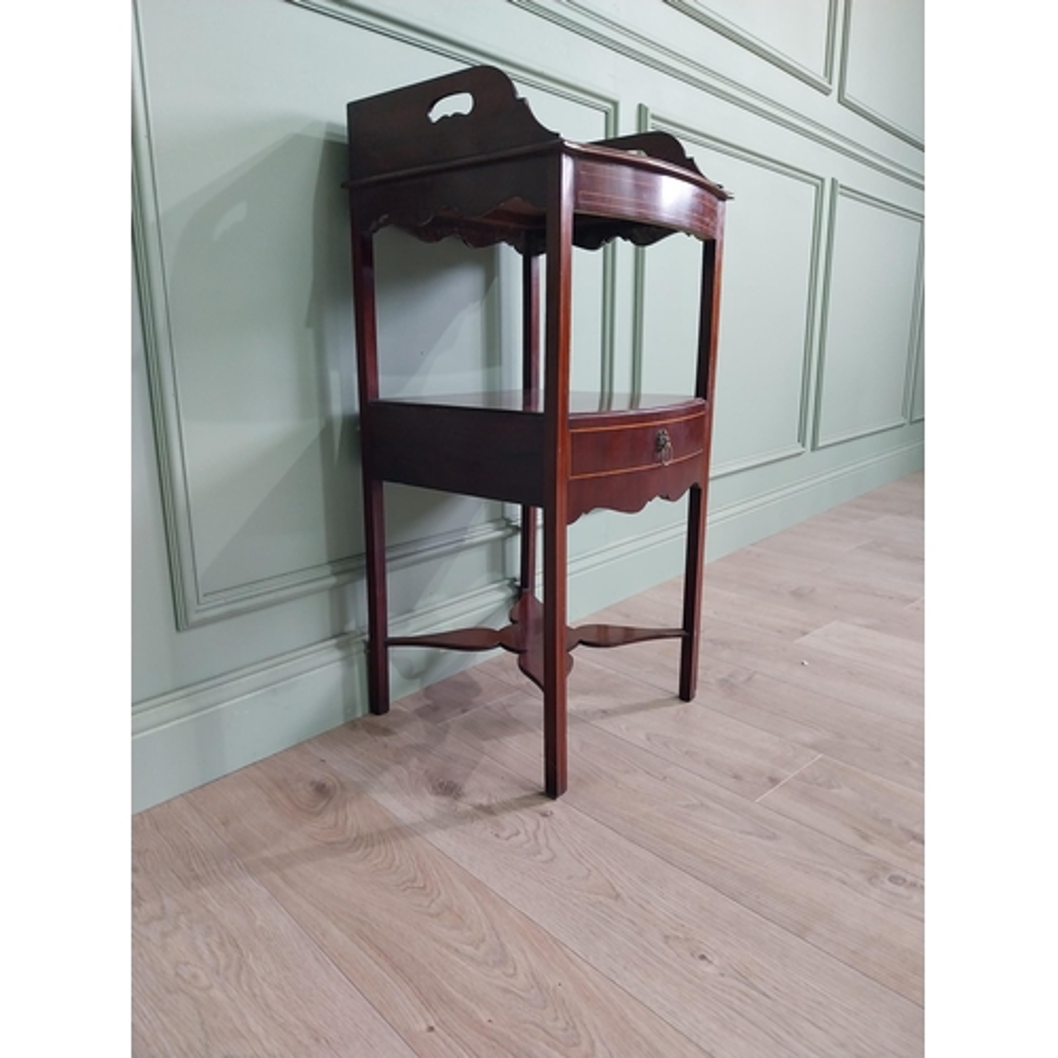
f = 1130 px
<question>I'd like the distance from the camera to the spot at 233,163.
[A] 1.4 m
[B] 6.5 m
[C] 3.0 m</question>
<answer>A</answer>
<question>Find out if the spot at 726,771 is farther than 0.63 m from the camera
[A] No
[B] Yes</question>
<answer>B</answer>
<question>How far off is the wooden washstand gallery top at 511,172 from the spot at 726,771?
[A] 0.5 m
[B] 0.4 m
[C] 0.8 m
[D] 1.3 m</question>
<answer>C</answer>
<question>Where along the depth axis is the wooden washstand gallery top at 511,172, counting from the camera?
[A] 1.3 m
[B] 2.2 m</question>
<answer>A</answer>
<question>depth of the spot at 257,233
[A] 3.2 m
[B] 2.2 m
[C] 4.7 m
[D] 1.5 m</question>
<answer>D</answer>
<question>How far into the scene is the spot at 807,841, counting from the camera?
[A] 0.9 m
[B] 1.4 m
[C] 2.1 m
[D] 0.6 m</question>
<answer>B</answer>
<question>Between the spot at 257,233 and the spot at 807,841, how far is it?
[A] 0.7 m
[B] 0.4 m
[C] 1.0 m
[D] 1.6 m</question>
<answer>C</answer>
